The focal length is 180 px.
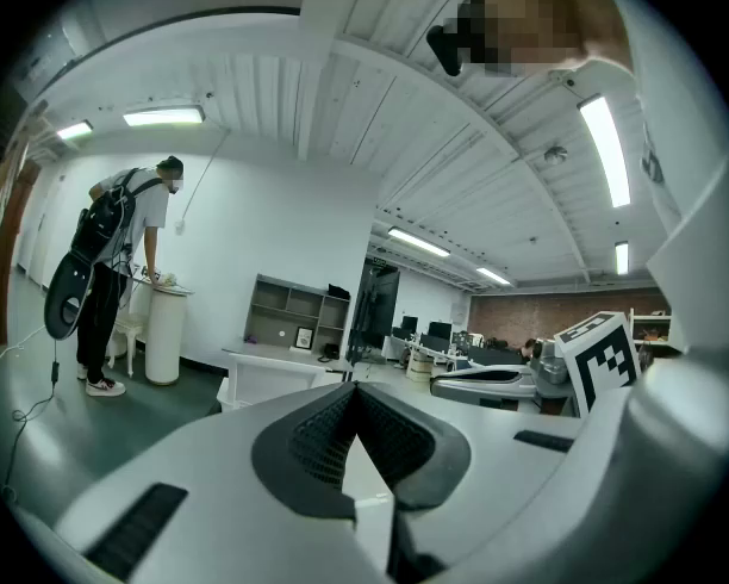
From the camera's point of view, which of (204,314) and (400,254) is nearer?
(204,314)

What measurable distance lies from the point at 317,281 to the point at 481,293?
5418 millimetres

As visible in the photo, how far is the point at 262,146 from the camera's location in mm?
1501

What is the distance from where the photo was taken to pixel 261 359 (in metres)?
0.67

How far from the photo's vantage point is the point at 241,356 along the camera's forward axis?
2.105ft

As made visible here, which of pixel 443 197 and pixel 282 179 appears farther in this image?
pixel 443 197

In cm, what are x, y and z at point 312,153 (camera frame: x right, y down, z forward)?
(-58.5, -160.4, 171.8)

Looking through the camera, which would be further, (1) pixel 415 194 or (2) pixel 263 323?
(1) pixel 415 194

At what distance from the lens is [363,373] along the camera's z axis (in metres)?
2.33

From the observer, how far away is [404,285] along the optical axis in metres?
4.41

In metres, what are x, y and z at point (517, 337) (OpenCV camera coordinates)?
(4.275, 1.265, 4.066)

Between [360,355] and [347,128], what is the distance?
2.58m

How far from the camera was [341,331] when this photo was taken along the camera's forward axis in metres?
1.70

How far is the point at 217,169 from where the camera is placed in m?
1.32

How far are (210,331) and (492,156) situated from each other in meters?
3.24

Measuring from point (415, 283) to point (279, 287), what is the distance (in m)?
3.62

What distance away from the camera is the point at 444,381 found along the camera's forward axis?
164mm
